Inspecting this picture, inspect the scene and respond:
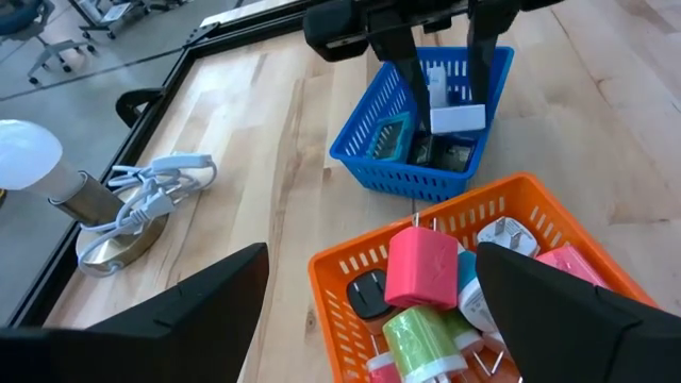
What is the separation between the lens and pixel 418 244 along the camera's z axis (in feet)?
0.608

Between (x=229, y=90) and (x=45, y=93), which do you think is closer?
(x=229, y=90)

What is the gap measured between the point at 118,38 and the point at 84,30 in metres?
0.509

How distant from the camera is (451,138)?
30.7 centimetres

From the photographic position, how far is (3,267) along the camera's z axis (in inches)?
68.50

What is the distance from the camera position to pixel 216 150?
0.421 meters

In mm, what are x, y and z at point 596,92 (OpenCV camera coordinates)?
(229, -93, 309)

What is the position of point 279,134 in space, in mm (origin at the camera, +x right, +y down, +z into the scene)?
(-76, -71, 405)

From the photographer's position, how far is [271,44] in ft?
1.842

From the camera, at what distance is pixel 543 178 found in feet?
0.886

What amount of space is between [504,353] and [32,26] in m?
4.640

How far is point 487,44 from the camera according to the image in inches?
8.76

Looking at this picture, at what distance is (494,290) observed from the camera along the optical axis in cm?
9.6

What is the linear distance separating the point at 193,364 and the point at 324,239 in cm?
23.0

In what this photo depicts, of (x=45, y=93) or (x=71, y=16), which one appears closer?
(x=45, y=93)

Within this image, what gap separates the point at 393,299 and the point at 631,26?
38.8 centimetres

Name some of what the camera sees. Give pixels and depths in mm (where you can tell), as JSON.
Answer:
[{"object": "coiled white cable", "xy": [160, 182]}, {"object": "white plug", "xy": [505, 236], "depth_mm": 209}, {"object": "green block", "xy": [419, 340], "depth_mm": 166}, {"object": "pink plug block", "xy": [419, 265], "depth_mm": 180}]

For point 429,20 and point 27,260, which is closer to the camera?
point 429,20
